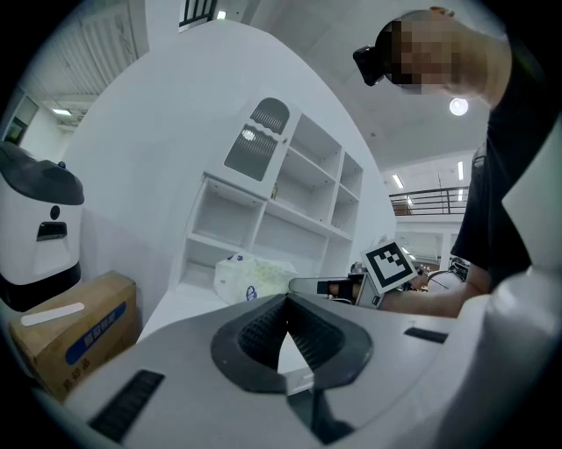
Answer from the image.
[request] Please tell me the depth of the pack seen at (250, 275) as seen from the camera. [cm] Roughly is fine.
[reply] 19
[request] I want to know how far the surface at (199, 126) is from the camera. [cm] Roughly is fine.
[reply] 64
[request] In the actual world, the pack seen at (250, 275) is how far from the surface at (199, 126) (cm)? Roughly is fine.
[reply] 96
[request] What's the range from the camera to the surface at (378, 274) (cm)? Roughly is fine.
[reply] 14
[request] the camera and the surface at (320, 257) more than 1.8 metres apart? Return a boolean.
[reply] false
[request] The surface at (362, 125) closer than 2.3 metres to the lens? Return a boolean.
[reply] false
